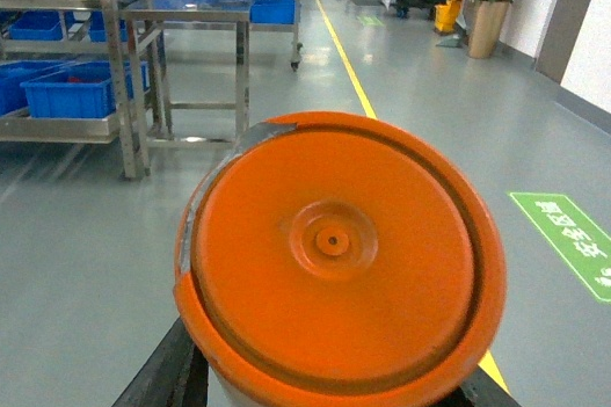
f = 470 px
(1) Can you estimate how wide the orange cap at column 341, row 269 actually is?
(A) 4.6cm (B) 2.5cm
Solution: A
